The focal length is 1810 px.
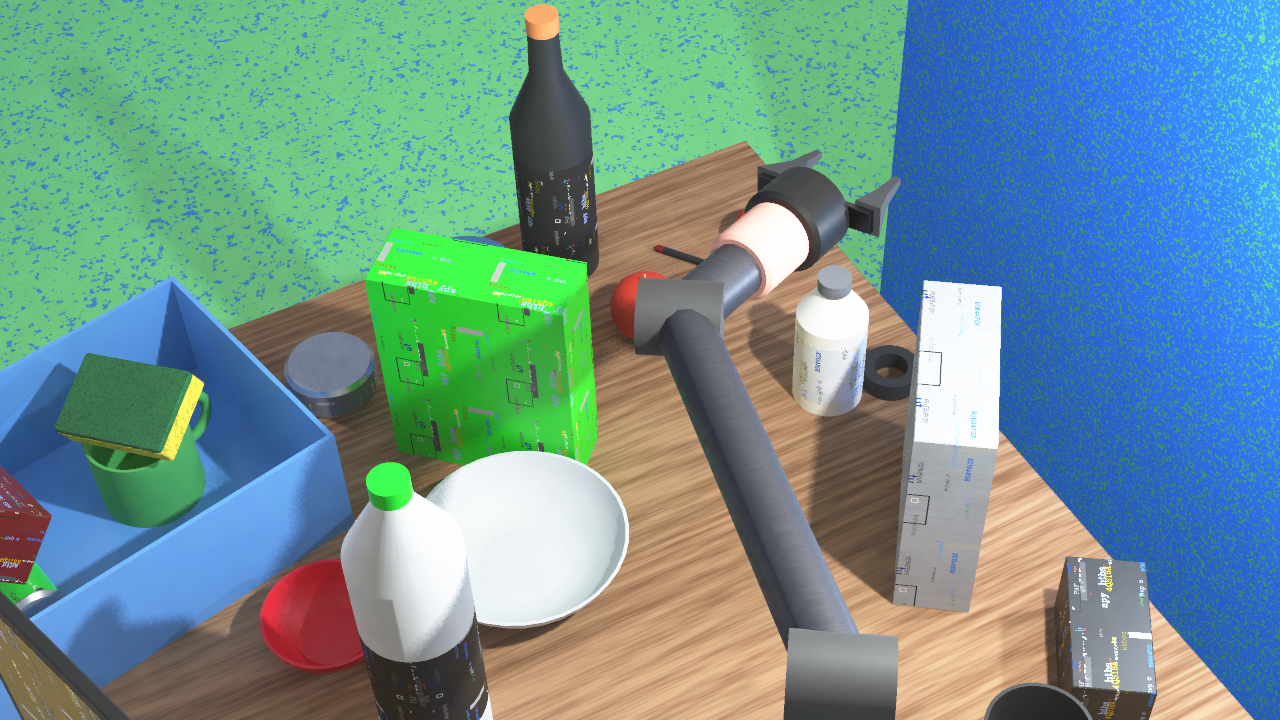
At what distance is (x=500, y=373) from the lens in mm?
1530

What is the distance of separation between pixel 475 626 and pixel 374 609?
103 millimetres

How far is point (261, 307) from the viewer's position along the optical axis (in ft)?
8.957

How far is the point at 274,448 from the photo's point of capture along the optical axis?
5.434 feet

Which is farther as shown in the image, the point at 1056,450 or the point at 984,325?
the point at 1056,450

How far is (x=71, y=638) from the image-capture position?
142.9cm

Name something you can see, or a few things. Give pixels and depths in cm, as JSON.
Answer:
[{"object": "bottle", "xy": [830, 345], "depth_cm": 159.9}, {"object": "box", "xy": [1105, 638], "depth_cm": 140.9}]

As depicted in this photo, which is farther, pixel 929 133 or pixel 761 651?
pixel 929 133

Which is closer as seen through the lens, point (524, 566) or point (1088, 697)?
point (1088, 697)

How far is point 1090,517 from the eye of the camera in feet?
6.496

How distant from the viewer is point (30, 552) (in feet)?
4.730

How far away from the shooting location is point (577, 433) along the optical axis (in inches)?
62.14

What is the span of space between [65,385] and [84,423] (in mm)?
100

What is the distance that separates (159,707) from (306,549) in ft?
0.605

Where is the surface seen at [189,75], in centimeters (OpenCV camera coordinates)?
(-78.0, -49.2, 312.5)

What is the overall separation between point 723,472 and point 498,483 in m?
0.535

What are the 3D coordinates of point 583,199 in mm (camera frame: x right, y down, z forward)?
(-54, -154, 1727)

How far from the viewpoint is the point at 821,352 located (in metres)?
1.608
